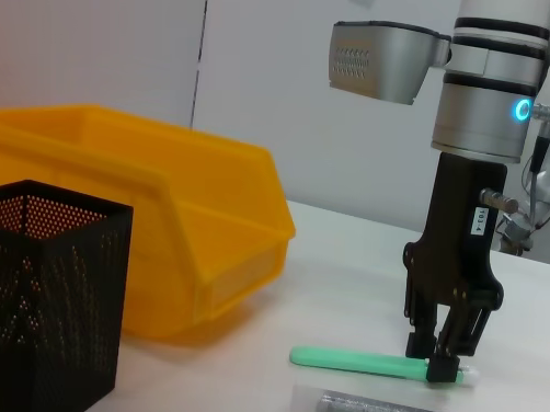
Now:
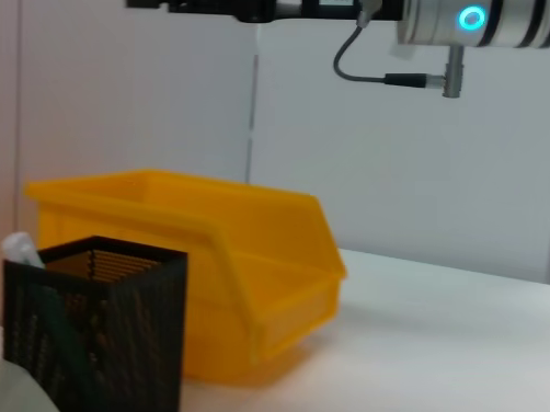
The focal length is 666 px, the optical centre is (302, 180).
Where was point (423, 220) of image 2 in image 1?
[370, 177]
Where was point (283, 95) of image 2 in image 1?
[235, 36]
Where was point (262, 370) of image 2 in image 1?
[203, 328]
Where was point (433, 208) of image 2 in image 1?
[381, 165]
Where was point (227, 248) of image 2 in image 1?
[175, 201]
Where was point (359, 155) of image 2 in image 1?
[311, 105]
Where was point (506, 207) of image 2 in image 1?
hidden
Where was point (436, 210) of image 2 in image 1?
[384, 168]
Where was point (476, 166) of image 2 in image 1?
[428, 125]
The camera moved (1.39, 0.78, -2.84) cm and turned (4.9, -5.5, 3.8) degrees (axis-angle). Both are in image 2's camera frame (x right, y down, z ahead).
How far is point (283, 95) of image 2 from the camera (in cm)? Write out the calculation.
Same point in image 1: (235, 36)
Lens distortion: small
With the camera's turn undone = (235, 36) rotated by (-4.9, 5.5, -3.8) degrees = (292, 98)
Shift in x = 292 - 283 = 9 px, too small to triangulate
Depth by eye ≈ 88.6 cm
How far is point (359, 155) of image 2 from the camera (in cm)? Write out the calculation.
Same point in image 1: (311, 105)
Lens distortion: small
With the camera's turn undone = (311, 105) rotated by (-4.9, 5.5, -3.8) degrees = (372, 159)
Shift in x = 372 - 359 = 13 px
Pixels from centre = 372 - 302 = 70 px
Depth = (focal length * move right - pixels from centre * move ahead) / shift = (666 * 1.39 - 70 * (-2.84)) / 13 = (925.74 - (-198.8)) / 13 = 1124.54 / 13 = 86.5 cm
